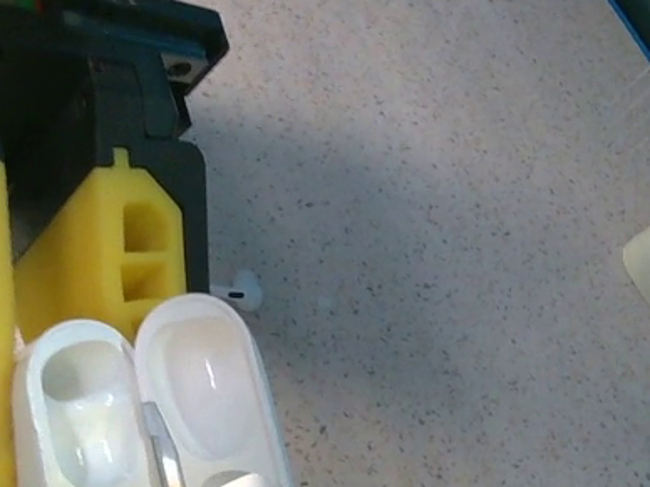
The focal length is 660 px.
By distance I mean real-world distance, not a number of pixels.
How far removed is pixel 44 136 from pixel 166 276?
0.042 metres

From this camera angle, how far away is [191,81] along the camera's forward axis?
16.1 centimetres

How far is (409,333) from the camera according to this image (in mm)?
376

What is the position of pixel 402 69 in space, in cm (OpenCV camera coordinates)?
(5.6, -12.7, 49.7)

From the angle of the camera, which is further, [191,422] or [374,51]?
[374,51]

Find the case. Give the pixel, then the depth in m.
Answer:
(82, 439), 0.105 m

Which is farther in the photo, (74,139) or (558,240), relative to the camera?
(558,240)

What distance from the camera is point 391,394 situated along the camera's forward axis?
0.351 meters

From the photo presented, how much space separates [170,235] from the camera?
0.132 metres

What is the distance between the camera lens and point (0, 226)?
0.107 meters

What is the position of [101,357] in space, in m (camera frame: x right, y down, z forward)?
(-0.039, 0.020, 0.111)

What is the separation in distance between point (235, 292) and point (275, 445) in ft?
0.744

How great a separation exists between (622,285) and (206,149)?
0.299 m

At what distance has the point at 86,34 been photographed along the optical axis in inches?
5.01

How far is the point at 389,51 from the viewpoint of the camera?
0.502 meters

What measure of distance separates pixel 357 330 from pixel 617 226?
0.808 feet

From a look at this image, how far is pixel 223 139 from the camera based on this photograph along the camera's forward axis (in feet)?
1.297

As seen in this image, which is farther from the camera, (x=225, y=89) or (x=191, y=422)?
(x=225, y=89)
